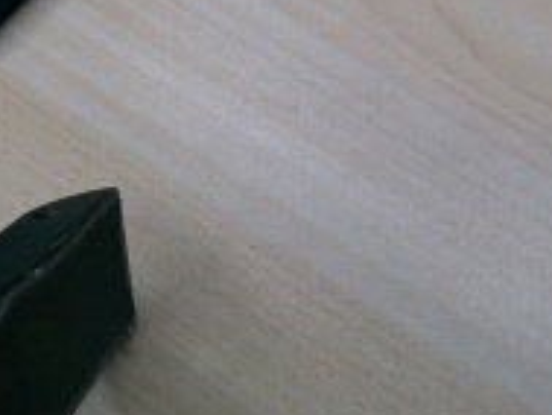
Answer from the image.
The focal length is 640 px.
In camera coordinates, the point at x=465, y=30 has a depth of 119 millimeters.
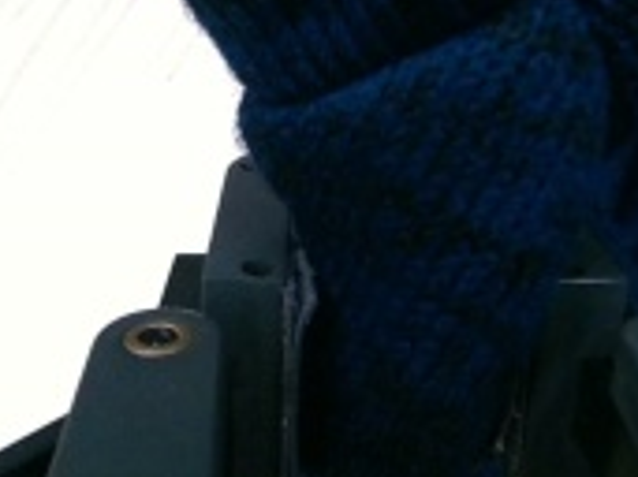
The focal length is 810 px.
In camera coordinates, the point at x=554, y=408 has a depth of 87 millimeters.
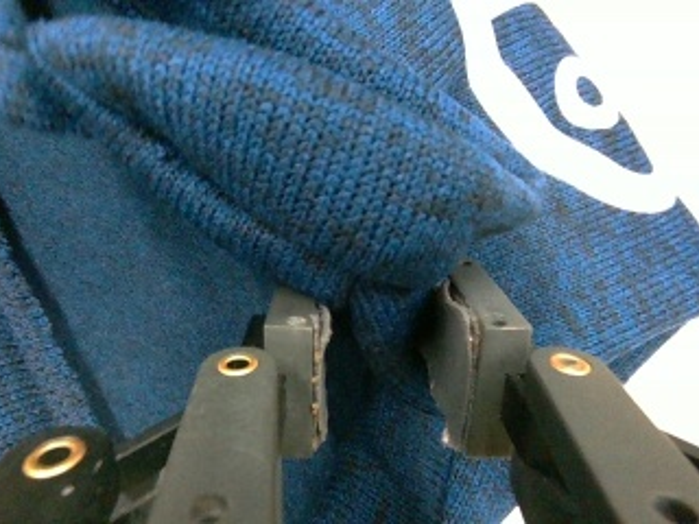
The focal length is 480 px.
In camera coordinates, the navy knit at x=311, y=164 has a depth of 71 millimeters.
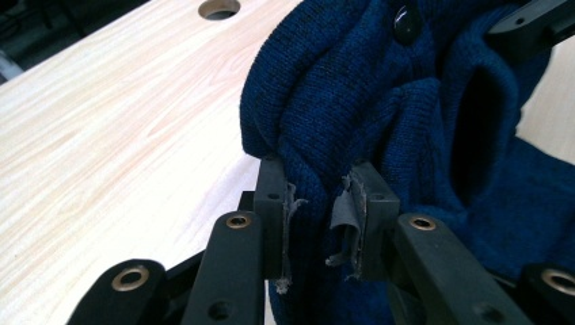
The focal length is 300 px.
In camera coordinates, the dark button at x=406, y=22 has a depth of 126 millimeters.
